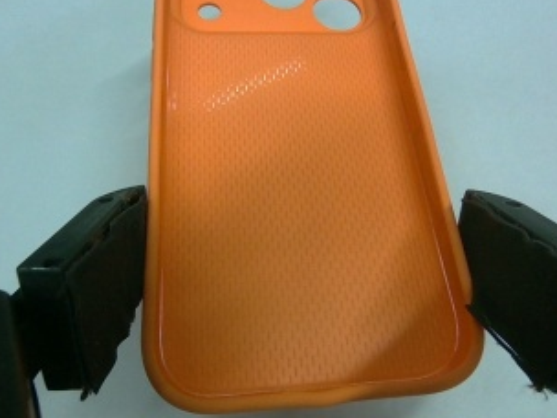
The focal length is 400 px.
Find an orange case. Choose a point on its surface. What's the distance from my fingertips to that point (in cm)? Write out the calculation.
Where the fingertips would meet: at (299, 225), depth ~ 11.4 cm
Orange case: at (306, 285), depth ~ 8.9 cm
Forward = object depth - fingertip depth = 8.9 - 11.4 = -2.5 cm
Right of the fingertips ~ 0.0 cm
Down from the fingertips ~ 1.2 cm
Distance = sqrt(forward**2 + right**2 + down**2) = sqrt((-2.5)**2 + 0.0**2 + 1.2**2) = 2.8 cm
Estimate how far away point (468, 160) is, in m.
0.16
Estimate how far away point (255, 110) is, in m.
0.10
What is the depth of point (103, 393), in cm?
13.5
